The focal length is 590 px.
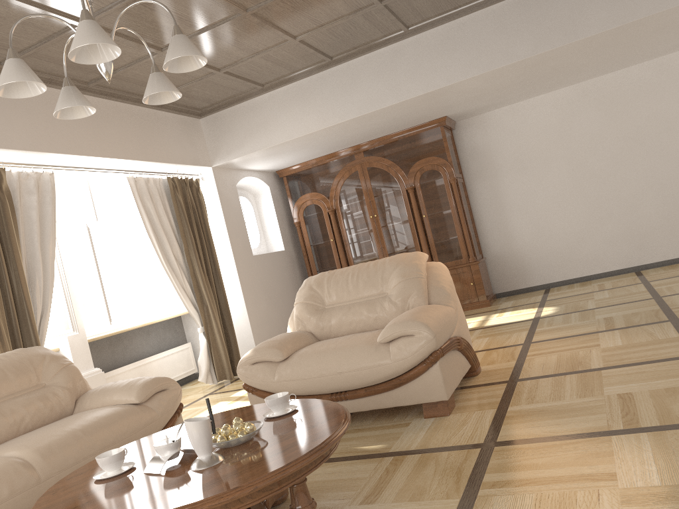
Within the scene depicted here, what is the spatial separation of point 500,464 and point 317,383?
1304mm

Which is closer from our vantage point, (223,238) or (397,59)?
(397,59)

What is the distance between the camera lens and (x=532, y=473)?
222 cm

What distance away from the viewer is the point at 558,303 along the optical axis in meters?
5.91

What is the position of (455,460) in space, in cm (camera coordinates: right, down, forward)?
(50, 89, 253)

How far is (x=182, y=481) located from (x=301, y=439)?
41 cm

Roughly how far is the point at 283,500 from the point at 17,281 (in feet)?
9.05

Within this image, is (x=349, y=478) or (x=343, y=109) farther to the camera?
(x=343, y=109)

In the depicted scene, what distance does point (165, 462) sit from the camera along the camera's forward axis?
6.71ft

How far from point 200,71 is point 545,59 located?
316 cm

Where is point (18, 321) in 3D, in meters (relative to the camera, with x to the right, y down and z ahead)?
(-2.27, 0.47, 4.16)

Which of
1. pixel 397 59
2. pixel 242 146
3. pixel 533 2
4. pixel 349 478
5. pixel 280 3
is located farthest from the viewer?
pixel 242 146

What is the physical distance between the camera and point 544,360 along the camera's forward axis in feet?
12.6

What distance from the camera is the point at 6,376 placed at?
10.6ft

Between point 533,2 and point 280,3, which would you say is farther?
point 533,2

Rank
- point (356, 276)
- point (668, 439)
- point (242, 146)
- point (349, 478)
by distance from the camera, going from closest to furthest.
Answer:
point (668, 439) → point (349, 478) → point (356, 276) → point (242, 146)

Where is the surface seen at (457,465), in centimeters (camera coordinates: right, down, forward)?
(50, 89, 247)

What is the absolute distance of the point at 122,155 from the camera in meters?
5.30

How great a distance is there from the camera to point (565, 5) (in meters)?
5.07

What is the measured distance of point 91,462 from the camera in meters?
2.41

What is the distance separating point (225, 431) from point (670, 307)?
3.79 metres

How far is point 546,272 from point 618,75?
2.41 meters

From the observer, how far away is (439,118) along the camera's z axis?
6.94m
